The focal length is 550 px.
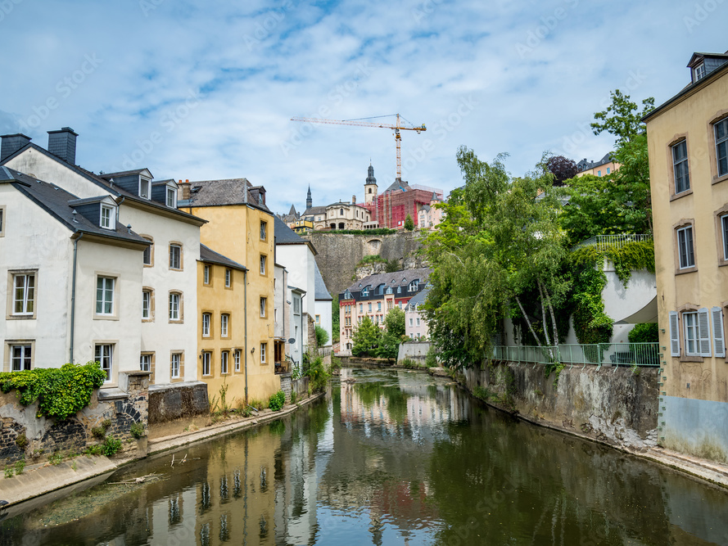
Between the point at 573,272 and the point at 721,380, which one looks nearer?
the point at 721,380

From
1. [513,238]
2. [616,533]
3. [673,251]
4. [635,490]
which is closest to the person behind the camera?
[616,533]

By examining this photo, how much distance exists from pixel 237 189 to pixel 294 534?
73.4 ft

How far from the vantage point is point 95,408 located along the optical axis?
18.9 m

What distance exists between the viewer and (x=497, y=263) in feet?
87.1

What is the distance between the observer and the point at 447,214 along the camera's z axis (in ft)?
128

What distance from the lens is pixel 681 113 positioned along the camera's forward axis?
17732mm

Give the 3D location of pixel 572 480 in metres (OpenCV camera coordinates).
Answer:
(6.26, 6.25, 16.49)

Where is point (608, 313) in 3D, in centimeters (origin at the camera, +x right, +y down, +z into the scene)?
(1076, 177, 2415)

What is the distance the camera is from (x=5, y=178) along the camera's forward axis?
19678 mm

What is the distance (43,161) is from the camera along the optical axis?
23808 mm

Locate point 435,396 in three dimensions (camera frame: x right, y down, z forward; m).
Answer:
(5.32, 9.22, 41.09)

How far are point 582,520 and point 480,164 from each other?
18.3m

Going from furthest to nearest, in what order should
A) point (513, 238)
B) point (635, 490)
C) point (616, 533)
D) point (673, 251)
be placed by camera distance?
1. point (513, 238)
2. point (673, 251)
3. point (635, 490)
4. point (616, 533)

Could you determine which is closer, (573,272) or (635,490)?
(635,490)

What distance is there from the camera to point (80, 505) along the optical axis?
14942 millimetres

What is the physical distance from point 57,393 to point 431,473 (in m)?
12.3

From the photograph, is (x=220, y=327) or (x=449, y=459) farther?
(x=220, y=327)

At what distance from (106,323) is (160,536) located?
9.79 metres

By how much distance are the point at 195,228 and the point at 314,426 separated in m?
11.7

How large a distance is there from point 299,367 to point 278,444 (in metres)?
16.5

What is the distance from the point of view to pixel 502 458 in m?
19.8

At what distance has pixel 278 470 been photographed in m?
19.2
